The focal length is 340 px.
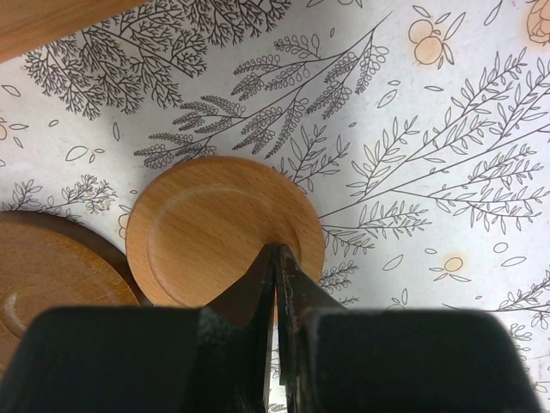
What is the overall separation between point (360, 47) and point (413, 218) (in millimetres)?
76

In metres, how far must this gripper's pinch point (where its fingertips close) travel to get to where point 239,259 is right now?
0.018

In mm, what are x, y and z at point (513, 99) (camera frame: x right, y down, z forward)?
(93, -44, 131)

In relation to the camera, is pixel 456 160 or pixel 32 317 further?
pixel 32 317

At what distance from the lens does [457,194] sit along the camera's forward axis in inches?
5.78

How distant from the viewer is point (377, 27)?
0.122 metres

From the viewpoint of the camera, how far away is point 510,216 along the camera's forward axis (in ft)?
0.495

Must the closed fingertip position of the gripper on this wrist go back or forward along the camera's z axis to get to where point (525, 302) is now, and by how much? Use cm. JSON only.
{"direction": "forward", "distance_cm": 2.0}

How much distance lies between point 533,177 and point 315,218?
0.096m

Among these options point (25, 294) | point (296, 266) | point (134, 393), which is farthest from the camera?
point (25, 294)

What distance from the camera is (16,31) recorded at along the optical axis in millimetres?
103

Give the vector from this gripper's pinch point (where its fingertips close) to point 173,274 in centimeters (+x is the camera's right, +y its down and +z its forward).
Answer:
(-4.8, 1.1, 0.7)

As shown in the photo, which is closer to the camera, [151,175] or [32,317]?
[151,175]

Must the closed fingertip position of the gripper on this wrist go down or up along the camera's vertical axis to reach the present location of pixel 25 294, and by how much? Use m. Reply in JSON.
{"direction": "down", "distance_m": 0.022}

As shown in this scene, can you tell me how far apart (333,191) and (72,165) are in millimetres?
112

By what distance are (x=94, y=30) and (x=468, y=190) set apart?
16.4 centimetres

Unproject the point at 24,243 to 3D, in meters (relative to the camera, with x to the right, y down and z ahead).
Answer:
(-0.111, 0.015, 0.145)

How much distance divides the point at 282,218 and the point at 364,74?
0.217 ft

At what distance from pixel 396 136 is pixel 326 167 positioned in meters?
0.031

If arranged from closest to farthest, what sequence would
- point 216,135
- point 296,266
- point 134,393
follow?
point 134,393
point 296,266
point 216,135

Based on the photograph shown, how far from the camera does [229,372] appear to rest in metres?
0.042

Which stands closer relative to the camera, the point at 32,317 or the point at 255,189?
the point at 255,189

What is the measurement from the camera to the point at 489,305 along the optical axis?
17.0 centimetres

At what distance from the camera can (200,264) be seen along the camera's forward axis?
0.505 feet

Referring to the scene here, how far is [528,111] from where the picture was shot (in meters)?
0.133

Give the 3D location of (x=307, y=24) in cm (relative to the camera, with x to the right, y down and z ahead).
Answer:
(1.1, -6.8, 12.2)

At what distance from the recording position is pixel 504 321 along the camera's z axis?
174mm
